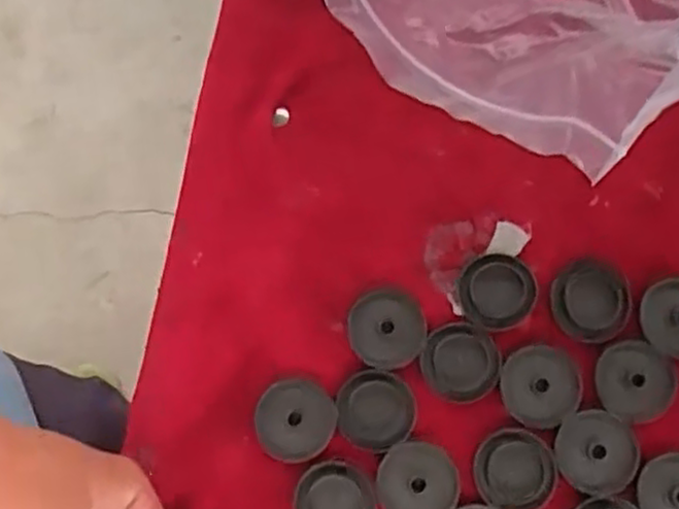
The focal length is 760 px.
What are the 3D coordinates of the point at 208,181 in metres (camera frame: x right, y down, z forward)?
(-0.060, -0.033, 0.344)

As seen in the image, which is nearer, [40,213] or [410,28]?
[410,28]

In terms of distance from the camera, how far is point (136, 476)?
292 millimetres

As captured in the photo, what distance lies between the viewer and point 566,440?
1.019 ft

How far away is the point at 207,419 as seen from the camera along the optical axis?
1.029 ft

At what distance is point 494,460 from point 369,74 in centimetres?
18.3

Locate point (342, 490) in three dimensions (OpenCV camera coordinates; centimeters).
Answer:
(0.1, 9.6, 30.6)

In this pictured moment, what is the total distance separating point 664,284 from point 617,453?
75mm

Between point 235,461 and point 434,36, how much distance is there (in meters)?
0.20

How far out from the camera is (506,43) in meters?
0.33

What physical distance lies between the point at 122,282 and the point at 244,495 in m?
0.80

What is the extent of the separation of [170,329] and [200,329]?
0.01m

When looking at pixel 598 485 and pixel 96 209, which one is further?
pixel 96 209

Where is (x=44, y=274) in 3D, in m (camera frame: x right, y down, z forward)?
(-0.421, 0.029, 1.074)

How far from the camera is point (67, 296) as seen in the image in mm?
1066

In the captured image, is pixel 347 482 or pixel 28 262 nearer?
pixel 347 482

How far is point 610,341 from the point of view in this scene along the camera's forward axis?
0.32 meters

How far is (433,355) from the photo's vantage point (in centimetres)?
31.9

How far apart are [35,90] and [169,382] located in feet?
3.34

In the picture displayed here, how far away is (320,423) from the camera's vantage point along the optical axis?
314mm

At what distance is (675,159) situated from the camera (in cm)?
33.5
